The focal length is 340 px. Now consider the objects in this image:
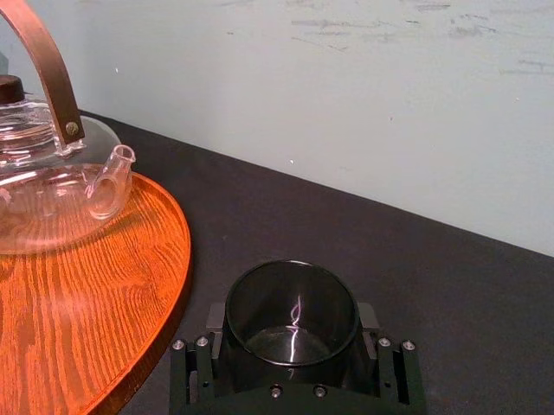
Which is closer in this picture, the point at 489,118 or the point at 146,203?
the point at 489,118

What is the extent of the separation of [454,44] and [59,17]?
0.532 m

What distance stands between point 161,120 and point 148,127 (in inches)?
1.33

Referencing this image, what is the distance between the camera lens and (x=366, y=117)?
33.9 cm

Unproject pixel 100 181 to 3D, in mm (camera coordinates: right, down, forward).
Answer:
(-134, -23, 254)

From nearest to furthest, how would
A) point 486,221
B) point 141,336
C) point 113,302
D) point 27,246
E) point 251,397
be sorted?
1. point 251,397
2. point 141,336
3. point 113,302
4. point 27,246
5. point 486,221

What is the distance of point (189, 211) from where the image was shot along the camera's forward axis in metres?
0.339

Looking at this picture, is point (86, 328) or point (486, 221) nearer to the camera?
point (86, 328)

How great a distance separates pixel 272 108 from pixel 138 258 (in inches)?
8.66

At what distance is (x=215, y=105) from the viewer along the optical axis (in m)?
0.424

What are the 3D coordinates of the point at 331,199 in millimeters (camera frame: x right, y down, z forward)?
(56, -15, 370)

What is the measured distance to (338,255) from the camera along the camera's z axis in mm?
294

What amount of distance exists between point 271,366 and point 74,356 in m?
0.128

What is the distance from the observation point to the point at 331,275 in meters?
0.187

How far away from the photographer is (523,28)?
251 millimetres

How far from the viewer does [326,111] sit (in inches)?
14.04

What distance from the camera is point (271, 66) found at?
36.4cm

